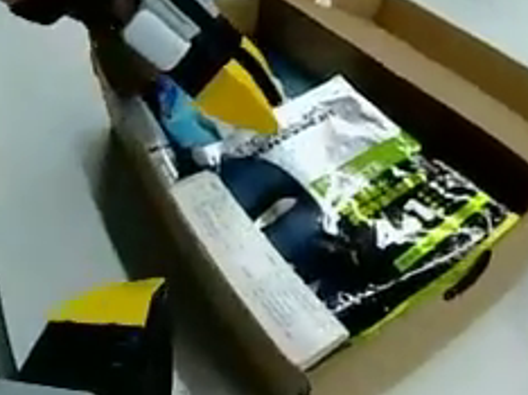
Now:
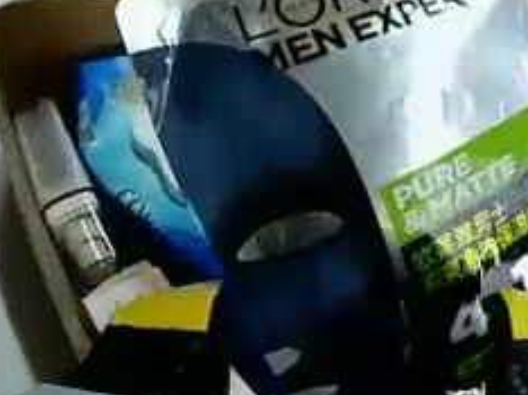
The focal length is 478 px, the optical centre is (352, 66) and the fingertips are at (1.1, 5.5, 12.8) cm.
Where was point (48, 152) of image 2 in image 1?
[143, 123]
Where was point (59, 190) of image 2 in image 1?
[151, 145]
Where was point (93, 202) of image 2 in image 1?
[169, 153]
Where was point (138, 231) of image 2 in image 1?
[197, 166]
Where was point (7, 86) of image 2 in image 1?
[109, 85]
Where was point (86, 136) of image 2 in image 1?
[166, 115]
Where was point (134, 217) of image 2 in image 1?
[194, 162]
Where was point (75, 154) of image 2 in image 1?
[159, 126]
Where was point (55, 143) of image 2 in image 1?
[146, 120]
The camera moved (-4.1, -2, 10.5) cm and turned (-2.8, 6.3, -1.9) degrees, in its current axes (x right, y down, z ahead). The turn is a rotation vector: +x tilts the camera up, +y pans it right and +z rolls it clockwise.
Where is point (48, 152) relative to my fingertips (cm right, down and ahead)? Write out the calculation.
Same point in image 1: (143, 123)
Lens distortion: too large to triangulate
Depth ≈ 19.7 cm
Right of the camera ≈ -14.9 cm
Down from the camera ≈ 4.2 cm
Offset = (right, down, depth) − fingertips = (-14.9, 4.2, 19.7) − (1.1, 5.5, 12.8) = (-16.0, -1.3, 6.9) cm
Would the fingertips close on that exact spot? no
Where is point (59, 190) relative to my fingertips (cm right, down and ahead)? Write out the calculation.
Same point in image 1: (151, 145)
Lens distortion: too large to triangulate
Depth ≈ 18.0 cm
Right of the camera ≈ -13.1 cm
Down from the camera ≈ 5.6 cm
Offset = (right, down, depth) − fingertips = (-13.1, 5.6, 18.0) − (1.1, 5.5, 12.8) = (-14.2, 0.1, 5.2) cm
Would the fingertips close on that exact spot? no
